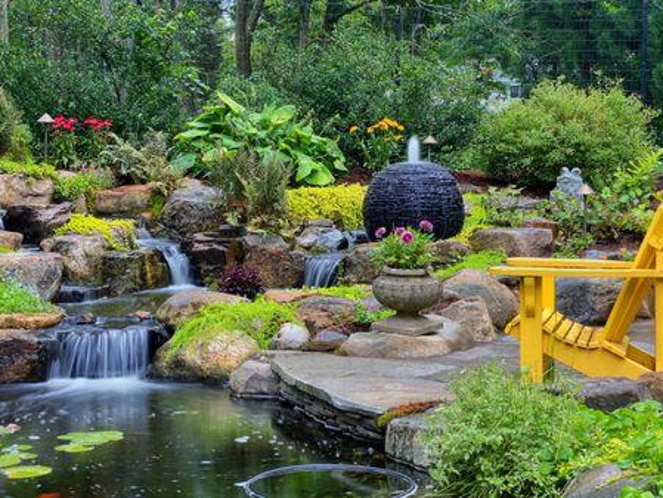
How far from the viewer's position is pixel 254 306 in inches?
363

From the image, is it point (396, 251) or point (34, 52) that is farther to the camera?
point (34, 52)

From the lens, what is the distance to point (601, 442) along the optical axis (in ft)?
16.2

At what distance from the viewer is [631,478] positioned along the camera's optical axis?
4325 millimetres

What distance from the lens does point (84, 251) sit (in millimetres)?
11416

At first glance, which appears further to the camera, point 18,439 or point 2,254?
point 2,254

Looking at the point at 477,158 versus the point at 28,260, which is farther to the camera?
the point at 477,158

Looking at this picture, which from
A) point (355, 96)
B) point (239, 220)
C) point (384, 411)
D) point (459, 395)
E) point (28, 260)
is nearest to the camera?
point (459, 395)

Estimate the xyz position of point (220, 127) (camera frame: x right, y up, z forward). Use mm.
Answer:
(-1409, 1540, 14794)

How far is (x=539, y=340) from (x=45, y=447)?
2.89 metres

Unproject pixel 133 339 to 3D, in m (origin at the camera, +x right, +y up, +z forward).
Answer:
(-1.56, -0.71, 9.15)

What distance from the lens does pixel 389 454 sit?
6.38 m

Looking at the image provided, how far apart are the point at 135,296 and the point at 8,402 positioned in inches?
130

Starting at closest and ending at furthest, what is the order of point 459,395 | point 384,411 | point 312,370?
point 459,395, point 384,411, point 312,370

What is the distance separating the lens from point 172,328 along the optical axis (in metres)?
9.46

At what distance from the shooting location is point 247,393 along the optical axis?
8.09 meters

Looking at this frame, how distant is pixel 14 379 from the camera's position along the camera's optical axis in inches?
340

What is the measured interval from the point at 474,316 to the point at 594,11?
1263 centimetres

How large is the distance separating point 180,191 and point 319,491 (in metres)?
7.80

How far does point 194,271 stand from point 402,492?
654 cm

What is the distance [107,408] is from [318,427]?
5.23 feet

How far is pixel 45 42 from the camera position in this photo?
16462 millimetres

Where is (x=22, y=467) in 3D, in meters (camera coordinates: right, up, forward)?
(-1.65, -1.17, 6.23)
